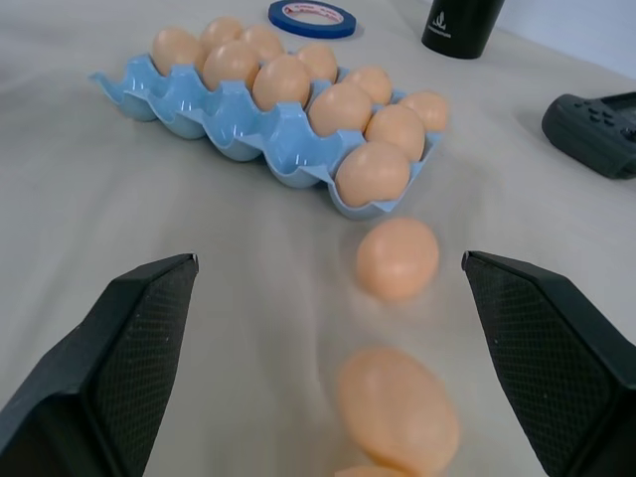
At what distance from the camera does the loose eggs at pixel (397, 258) appear? Round it. Answer: 19 centimetres
Tell me the distance from the camera to the surface at (322, 89). Round it. Answer: 29 centimetres
i need the depth for the surface at (344, 381)
Round it. Answer: 15 centimetres
depth of the surface at (404, 234)
Round it. Answer: 20 centimetres
